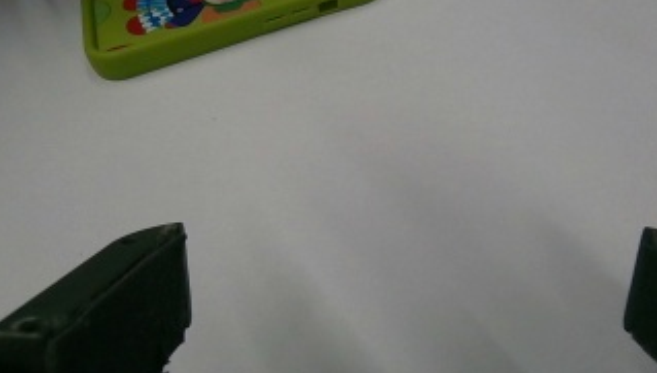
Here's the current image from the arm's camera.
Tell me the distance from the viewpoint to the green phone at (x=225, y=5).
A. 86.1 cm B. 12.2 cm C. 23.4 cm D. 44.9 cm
C
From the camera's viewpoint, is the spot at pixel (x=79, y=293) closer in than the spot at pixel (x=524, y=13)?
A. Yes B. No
A
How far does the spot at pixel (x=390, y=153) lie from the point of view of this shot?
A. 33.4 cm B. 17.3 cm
B
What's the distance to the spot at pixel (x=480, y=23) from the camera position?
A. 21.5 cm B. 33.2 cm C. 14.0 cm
A
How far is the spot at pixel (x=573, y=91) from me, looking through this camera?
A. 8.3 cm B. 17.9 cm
B
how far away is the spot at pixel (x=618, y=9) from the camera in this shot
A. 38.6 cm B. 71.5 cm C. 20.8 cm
C
